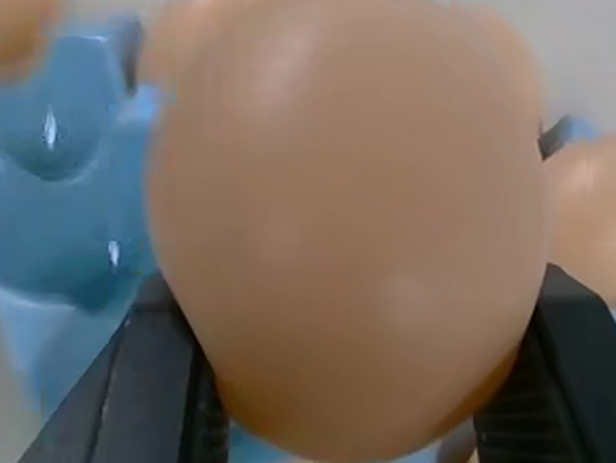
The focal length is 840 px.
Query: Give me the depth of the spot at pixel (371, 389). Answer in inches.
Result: 3 in
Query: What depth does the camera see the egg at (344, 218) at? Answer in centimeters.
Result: 7 cm
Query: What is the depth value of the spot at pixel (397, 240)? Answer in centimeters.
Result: 7 cm
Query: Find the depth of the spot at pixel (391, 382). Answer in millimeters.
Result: 69 mm
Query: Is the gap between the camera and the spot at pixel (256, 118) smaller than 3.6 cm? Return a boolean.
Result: false
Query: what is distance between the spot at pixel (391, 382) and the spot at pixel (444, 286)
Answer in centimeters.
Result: 1 cm
